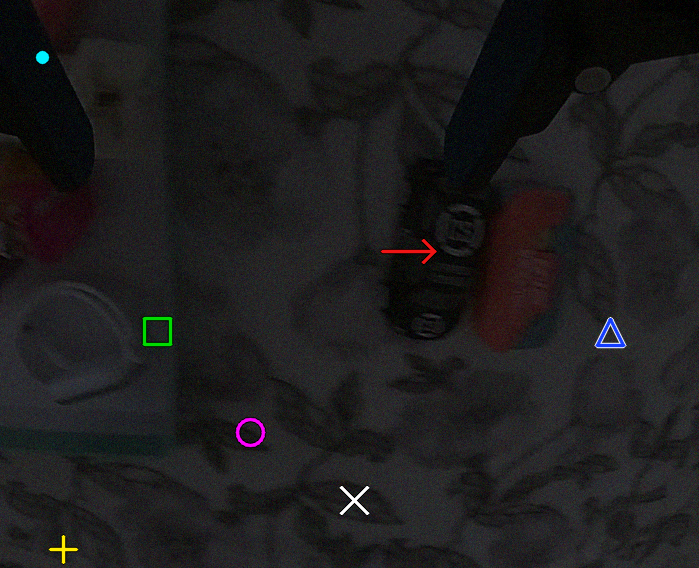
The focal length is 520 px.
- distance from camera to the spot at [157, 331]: 20.4 centimeters
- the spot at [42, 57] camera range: 7.4 centimeters
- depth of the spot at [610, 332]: 24.6 centimeters
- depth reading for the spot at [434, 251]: 18.9 centimeters
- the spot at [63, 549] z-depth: 22.8 centimeters
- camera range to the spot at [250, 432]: 23.1 centimeters
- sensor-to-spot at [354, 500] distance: 25.3 centimeters
